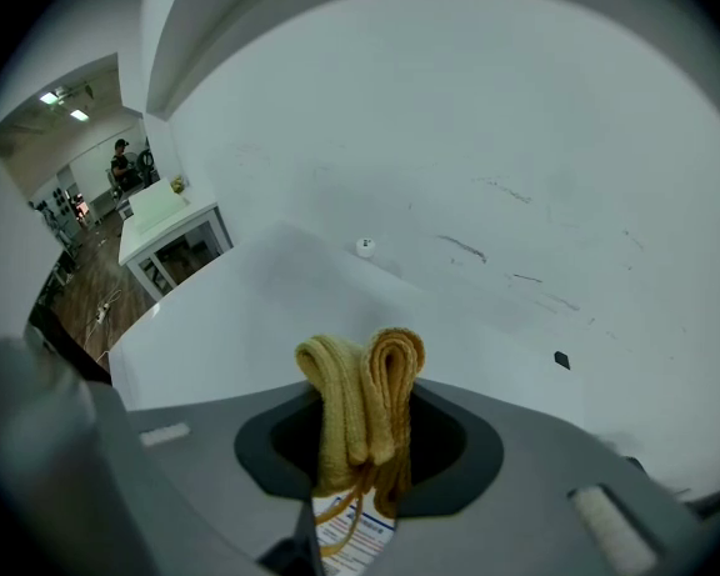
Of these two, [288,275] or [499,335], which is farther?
[288,275]

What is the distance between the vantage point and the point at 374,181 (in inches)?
11.10

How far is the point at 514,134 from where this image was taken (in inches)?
5.18

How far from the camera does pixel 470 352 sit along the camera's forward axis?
0.449ft

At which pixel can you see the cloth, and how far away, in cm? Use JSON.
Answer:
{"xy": [361, 397], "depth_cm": 8.2}

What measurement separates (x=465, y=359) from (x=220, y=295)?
0.24 meters

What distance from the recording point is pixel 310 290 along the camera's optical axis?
7.16 inches

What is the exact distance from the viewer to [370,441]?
7.4 centimetres

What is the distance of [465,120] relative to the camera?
0.508ft

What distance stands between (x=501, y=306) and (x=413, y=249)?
0.589 feet

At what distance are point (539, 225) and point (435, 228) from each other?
14.4 cm

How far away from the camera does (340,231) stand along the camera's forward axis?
398 mm

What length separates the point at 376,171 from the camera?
0.880ft

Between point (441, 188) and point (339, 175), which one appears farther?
point (339, 175)

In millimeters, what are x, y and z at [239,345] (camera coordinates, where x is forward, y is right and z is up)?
(143, -103, -48)

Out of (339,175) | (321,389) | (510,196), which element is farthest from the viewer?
(339,175)

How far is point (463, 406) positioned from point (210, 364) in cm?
18.2

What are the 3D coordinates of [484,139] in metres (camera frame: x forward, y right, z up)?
(0.156, 0.140, 0.173)

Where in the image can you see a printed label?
(353, 545)
